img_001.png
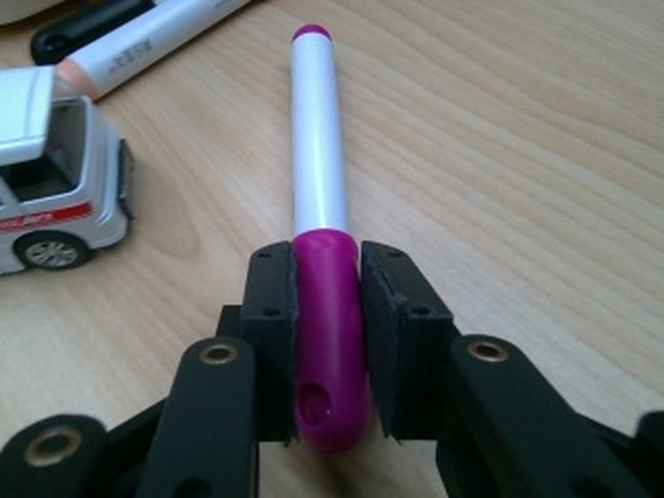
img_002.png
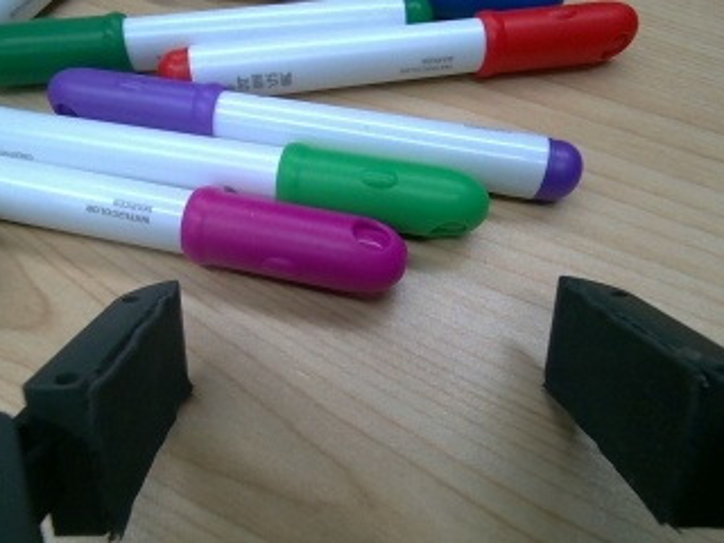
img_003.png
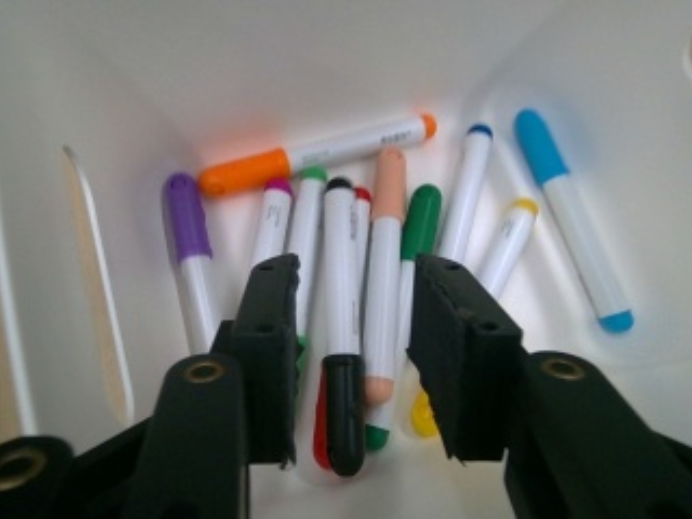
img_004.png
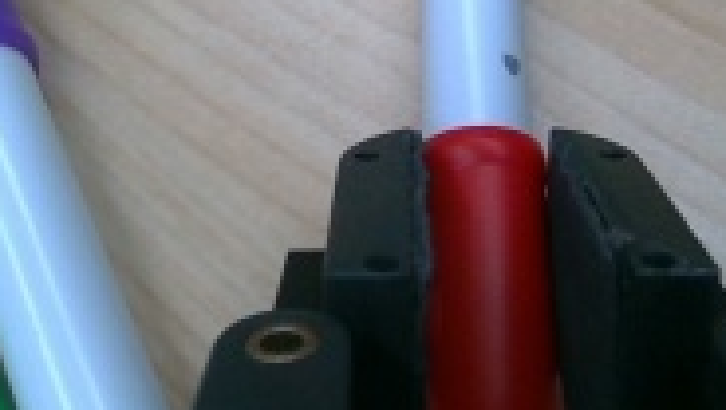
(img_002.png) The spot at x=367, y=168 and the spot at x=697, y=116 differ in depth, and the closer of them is the spot at x=367, y=168.
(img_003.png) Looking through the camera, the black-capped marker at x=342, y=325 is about 21.5 cm away.
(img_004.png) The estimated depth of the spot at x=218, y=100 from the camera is 12.7 cm.
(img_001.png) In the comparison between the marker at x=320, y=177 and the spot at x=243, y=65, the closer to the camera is the marker at x=320, y=177.
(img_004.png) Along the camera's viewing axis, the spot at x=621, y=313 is 6.9 cm out.
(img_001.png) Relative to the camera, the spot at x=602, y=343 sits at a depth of 11.6 cm.
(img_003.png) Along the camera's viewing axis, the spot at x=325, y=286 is 22.7 cm out.
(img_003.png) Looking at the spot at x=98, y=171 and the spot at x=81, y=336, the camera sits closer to the spot at x=81, y=336.
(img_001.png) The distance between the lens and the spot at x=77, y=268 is 11.5 cm.
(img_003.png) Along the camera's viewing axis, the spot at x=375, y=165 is 25.9 cm out.
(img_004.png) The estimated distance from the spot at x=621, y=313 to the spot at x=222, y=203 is 6.6 cm.
